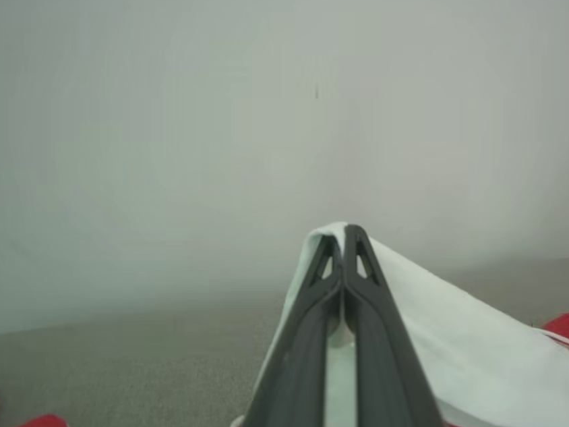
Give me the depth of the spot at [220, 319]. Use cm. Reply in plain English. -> Around 40.4 cm.
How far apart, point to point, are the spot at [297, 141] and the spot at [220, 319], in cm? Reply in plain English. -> Close to 25.1 cm.
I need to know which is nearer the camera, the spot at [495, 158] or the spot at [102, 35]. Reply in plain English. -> Looks like the spot at [102, 35].
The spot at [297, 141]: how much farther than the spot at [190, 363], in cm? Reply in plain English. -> About 12.7 cm.
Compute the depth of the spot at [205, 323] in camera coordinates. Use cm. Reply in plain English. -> About 39.8 cm.
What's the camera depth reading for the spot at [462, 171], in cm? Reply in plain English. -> That's 52.6 cm.
